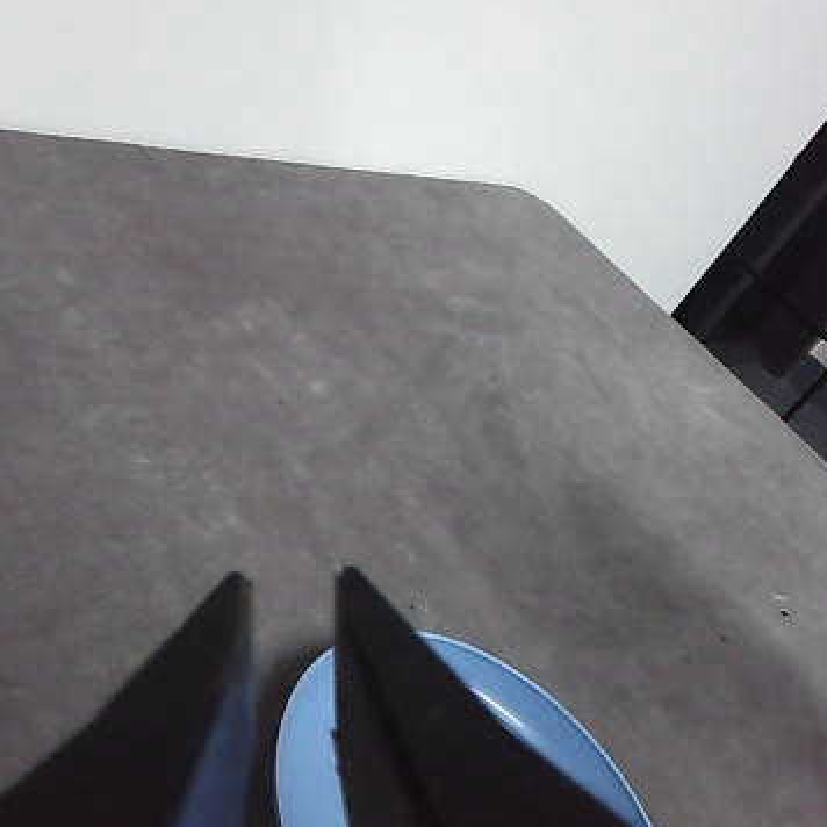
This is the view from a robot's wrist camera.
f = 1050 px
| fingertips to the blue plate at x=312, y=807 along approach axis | 239 millimeters |
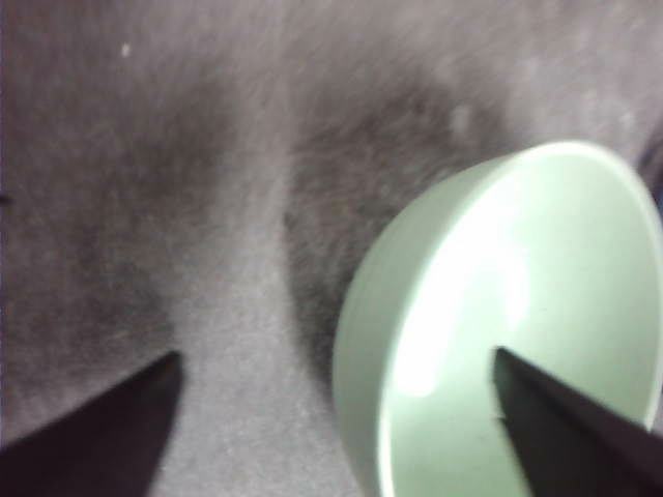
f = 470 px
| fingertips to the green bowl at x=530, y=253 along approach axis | 71 millimeters |
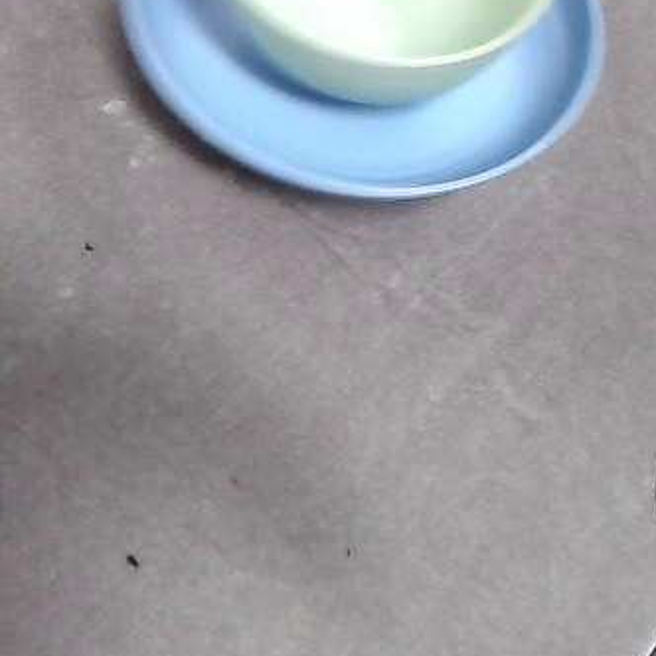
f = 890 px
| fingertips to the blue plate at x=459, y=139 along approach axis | 288 millimeters |
